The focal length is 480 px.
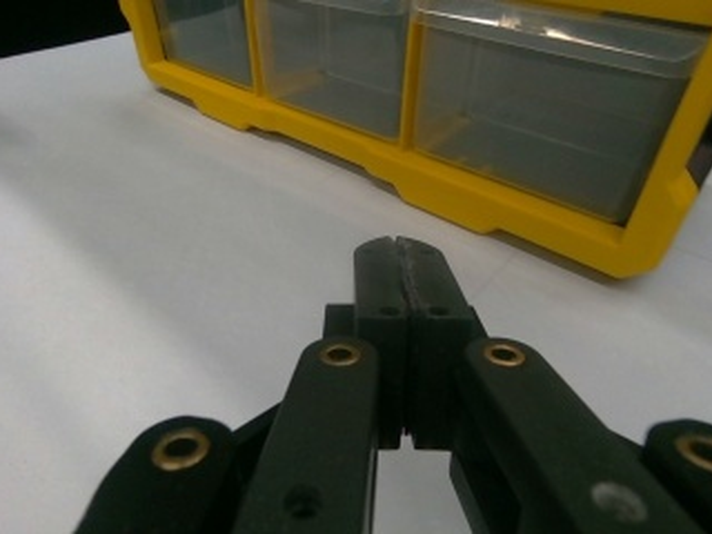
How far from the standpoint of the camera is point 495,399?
2.55 inches

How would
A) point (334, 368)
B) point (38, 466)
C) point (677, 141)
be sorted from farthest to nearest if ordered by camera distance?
point (677, 141), point (38, 466), point (334, 368)

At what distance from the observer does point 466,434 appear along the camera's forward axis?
7.8cm

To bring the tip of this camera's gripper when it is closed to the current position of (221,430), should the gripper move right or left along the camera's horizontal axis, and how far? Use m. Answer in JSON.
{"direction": "left", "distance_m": 0.026}

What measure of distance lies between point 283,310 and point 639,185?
156 mm

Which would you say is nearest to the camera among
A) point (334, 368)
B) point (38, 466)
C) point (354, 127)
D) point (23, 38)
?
point (334, 368)

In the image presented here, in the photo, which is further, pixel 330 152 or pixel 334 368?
pixel 330 152

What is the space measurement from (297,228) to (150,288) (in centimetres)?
7.8

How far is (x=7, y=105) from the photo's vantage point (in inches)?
14.65

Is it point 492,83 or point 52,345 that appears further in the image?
point 492,83

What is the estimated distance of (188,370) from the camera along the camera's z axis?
18.1 centimetres

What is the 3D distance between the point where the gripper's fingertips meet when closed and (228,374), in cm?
9.3

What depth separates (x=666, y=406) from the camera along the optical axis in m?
0.172

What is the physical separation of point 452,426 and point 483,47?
18.0cm

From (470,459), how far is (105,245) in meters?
0.221

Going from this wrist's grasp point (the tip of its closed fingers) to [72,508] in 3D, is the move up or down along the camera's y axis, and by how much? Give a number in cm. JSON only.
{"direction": "down", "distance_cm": 6.3}

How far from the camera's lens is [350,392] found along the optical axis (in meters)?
0.066

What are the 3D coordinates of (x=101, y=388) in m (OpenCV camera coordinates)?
(-0.093, 0.044, 0.174)

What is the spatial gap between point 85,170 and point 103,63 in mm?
218

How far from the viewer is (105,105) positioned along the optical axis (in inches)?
14.85

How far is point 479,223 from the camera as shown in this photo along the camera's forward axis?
0.244m

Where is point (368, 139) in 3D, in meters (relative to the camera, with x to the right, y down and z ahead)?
(0.007, -0.073, 0.278)

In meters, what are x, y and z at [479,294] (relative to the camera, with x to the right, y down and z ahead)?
(0.055, 0.012, 0.216)

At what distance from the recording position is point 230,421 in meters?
0.164

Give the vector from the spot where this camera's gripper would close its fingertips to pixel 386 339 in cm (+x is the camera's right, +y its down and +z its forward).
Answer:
(-0.3, 0.4, -2.9)

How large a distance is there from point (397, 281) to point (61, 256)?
203mm

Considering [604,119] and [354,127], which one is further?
[354,127]
